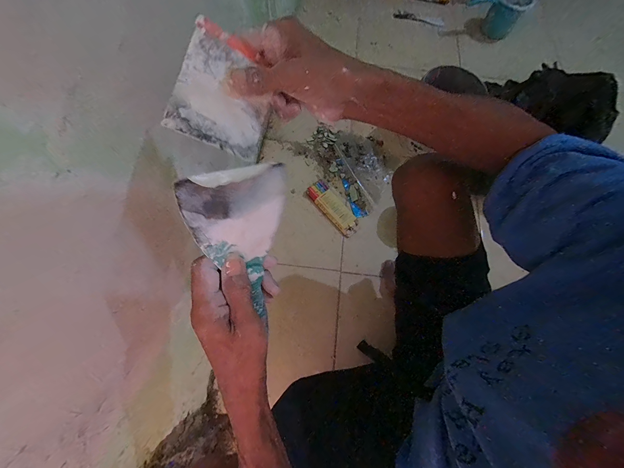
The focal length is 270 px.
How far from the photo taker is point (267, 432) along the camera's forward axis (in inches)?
9.35

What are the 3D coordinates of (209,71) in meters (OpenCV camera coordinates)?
(-0.090, -0.143, 0.237)

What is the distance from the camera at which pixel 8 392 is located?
18.7 cm

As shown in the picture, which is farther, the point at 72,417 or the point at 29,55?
the point at 72,417

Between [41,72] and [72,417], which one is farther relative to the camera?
[72,417]

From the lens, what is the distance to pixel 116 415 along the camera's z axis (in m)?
0.305

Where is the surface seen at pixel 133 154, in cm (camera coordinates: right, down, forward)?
(-18.9, -8.4, 28.6)

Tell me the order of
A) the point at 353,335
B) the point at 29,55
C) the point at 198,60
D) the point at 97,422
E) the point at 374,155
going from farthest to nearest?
the point at 374,155 > the point at 353,335 > the point at 97,422 > the point at 198,60 > the point at 29,55

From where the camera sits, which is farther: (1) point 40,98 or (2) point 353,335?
(2) point 353,335

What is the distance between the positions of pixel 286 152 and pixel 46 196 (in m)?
0.687

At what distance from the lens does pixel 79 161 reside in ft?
0.720

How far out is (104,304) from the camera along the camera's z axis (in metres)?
0.268

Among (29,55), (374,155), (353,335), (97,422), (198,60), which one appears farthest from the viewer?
(374,155)

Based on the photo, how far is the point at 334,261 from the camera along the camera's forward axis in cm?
73.7

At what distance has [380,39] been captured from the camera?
0.490 metres

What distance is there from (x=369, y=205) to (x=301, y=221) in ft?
0.661

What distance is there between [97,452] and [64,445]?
0.064 meters

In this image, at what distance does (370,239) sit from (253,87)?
22.63 inches

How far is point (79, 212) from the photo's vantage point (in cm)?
22.8

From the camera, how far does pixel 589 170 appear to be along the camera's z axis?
23.6 centimetres

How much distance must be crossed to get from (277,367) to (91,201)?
0.514m

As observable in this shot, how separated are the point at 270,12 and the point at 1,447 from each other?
0.683 m

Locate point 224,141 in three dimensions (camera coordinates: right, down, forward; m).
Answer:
(-0.078, -0.083, 0.241)
